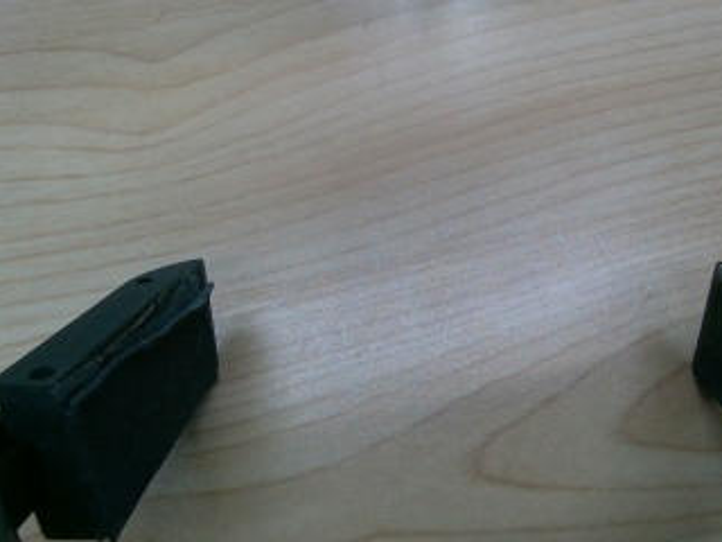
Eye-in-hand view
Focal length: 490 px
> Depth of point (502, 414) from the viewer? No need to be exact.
116 millimeters
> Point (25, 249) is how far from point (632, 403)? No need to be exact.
171 millimeters
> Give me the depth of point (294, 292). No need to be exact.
135 millimeters
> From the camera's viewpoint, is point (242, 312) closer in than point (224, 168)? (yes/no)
Yes
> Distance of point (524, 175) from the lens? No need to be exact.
145 millimeters
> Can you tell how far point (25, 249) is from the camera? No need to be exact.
148 millimeters
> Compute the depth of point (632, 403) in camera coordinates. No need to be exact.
114 millimeters
